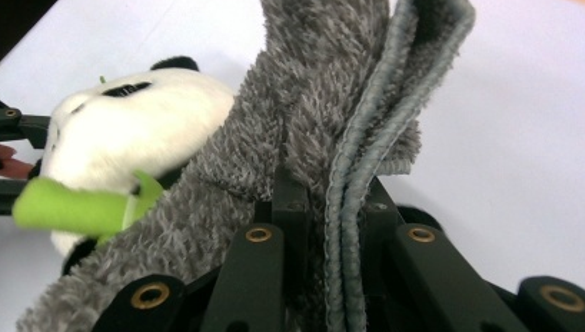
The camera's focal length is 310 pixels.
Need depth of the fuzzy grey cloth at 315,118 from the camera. Depth: 0.088 meters.
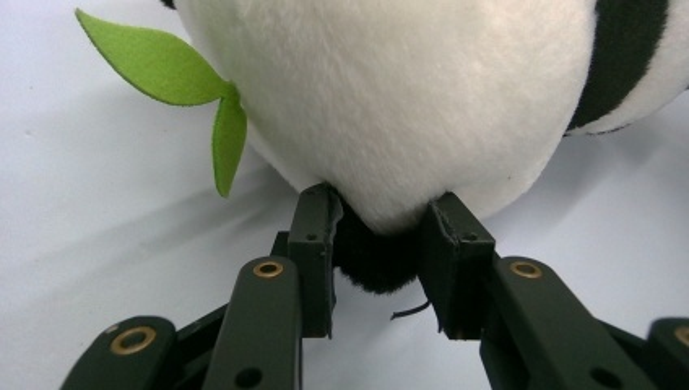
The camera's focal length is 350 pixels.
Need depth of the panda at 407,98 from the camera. Depth: 0.094 meters.
